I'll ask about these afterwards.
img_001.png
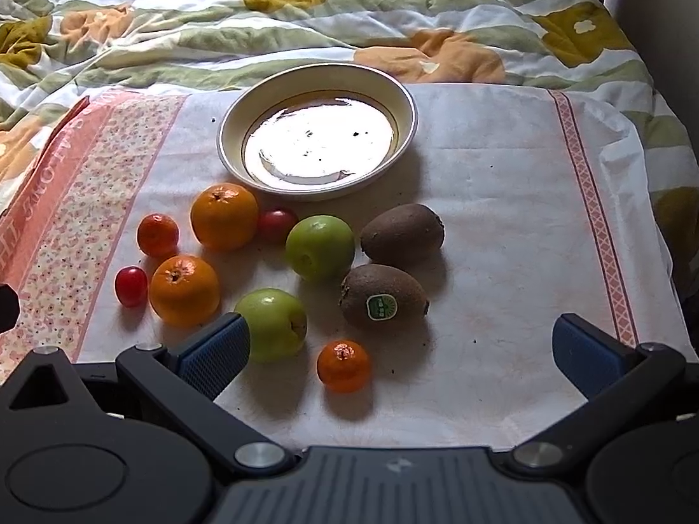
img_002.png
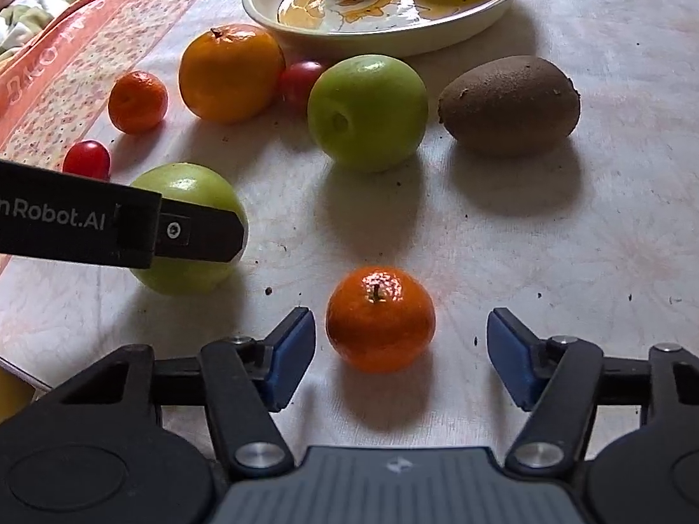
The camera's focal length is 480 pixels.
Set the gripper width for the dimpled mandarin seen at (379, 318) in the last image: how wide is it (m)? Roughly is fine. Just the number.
0.03

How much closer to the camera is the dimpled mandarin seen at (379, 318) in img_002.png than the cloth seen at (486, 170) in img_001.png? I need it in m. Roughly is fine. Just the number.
0.32

